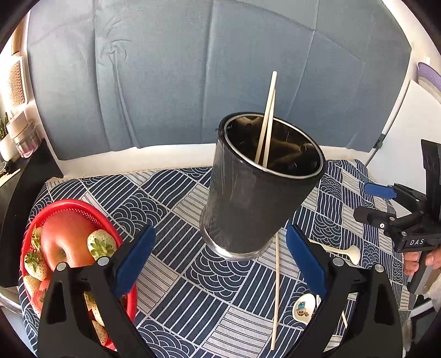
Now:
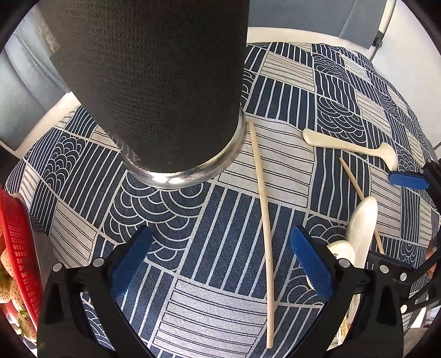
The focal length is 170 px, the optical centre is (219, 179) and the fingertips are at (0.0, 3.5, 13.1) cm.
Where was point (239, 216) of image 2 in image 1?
[265, 278]
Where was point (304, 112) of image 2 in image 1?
[306, 225]
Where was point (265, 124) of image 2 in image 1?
[283, 232]
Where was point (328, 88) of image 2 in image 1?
[324, 206]
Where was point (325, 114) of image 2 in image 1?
[317, 227]
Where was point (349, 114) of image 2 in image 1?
[333, 225]
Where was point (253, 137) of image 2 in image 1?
[276, 239]
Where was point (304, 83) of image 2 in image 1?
[310, 203]
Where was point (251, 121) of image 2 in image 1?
[277, 231]
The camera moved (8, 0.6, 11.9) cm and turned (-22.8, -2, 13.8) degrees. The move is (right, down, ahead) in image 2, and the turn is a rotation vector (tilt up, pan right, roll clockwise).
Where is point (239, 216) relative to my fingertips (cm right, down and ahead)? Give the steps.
In image 1: (265, 278)
Lens distortion: too large to triangulate
Depth: about 11.8 cm
Right of the camera = (x - centre x) * depth / focal length = (239 - 219) * 11.8 / 170 = 1.4 cm
Down from the camera = (y - centre y) * depth / focal length = (216 - 179) * 11.8 / 170 = 2.6 cm
From the fingertips = (right, down, depth) - fingertips = (1.4, 2.6, 11.8) - (0.0, 3.5, 13.1) = (1.4, -0.9, -1.3) cm
Is that point where the fingertips would close? maybe
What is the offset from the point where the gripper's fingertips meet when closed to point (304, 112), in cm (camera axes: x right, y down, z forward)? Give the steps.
In image 1: (306, 225)
Lens distortion: too large to triangulate
Depth: about 15.4 cm
Right of the camera: about 9.0 cm
Down from the camera: about -7.1 cm
From the fingertips = (right, down, depth) - fingertips = (9.0, -7.1, 15.4) - (0.0, 3.5, 13.1) = (9.0, -10.6, 2.3) cm
Is that point where the fingertips would close? no
